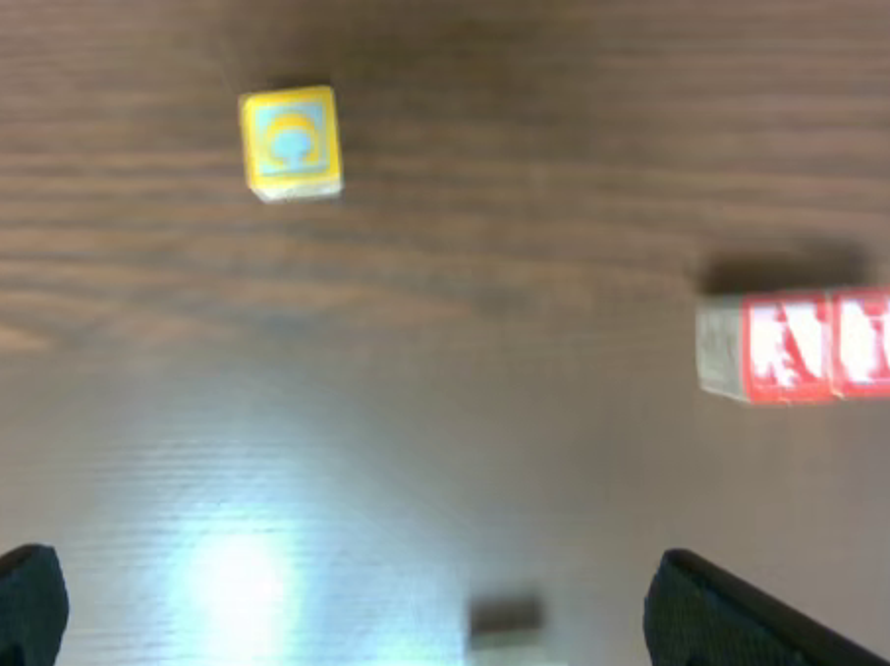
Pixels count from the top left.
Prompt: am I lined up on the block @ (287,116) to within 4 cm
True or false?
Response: False.

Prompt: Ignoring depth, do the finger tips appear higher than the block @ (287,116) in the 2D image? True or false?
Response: False.

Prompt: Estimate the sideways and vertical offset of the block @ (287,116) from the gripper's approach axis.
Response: Aligning the claw with the block @ (287,116) in the gripper's frame takes 0.8 in left and 2.0 in up.

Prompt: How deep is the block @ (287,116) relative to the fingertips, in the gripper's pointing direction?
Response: Ignoring sideways offset, the block @ (287,116) is ahead of the fingertips along the approach axis by 5.9 in.

